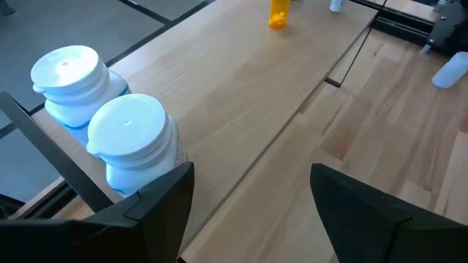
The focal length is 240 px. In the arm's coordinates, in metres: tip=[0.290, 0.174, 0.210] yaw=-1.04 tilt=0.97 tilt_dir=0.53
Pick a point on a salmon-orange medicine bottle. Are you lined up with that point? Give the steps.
Salmon-orange medicine bottle: at (275, 15)
Going straight down, the gripper lands at: (245, 254)
Error right in the picture ≈ 0.040 m
Error up in the picture ≈ 0.244 m
Picture right, in the arm's axes = (cos(yaw), sin(yaw)) = (cos(-1.04), sin(-1.04)) = (0.506, -0.862)
Picture up, in the arm's axes = (-sin(yaw), cos(yaw)) = (0.862, 0.506)
Move = error right × picture right + error up × picture up = 0.040 × (0.506, -0.862) + 0.244 × (0.862, 0.506) = (0.231, 0.089) m
New position = tip + move = (0.290, 0.174) + (0.231, 0.089) = (0.521, 0.263) m
Distance to move = √(0.231² + 0.089²) = 0.248 m
Lined up (within 0.02 m)? 0.248 ≥ 0.02, so no
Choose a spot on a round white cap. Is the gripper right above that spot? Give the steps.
Round white cap: at (69, 64)
Going straight down, the gripper lands at: (245, 254)
Error right in the picture ≈ -0.111 m
Error up in the picture ≈ 0.068 m
Picture right, in the arm's axes = (cos(yaw), sin(yaw)) = (cos(-1.04), sin(-1.04)) = (0.506, -0.862)
Picture up, in the arm's axes = (-sin(yaw), cos(yaw)) = (0.862, 0.506)
Move = error right × picture right + error up × picture up = -0.111 × (0.506, -0.862) + 0.068 × (0.862, 0.506) = (0.002, 0.130) m
New position = tip + move = (0.290, 0.174) + (0.002, 0.130) = (0.292, 0.304) m
Distance to move = √(0.002² + 0.130²) = 0.130 m
Lined up (within 0.02 m)? 0.130 ≥ 0.02, so no
